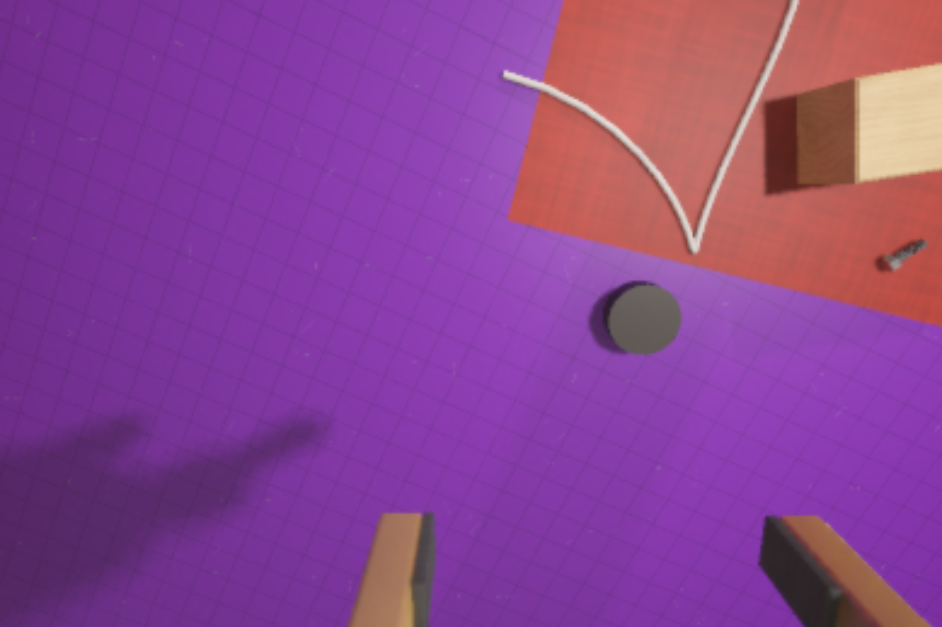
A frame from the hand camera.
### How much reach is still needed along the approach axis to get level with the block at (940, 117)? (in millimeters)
Close to 180 millimeters.

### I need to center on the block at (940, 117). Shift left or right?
I'd say right.

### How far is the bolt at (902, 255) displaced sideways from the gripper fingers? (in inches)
It comes to 9.1 inches right.

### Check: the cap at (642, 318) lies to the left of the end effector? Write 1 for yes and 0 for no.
0

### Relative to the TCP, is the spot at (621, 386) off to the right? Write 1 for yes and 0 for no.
1

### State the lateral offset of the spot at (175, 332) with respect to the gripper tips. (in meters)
Best guess: 0.222 meters left.

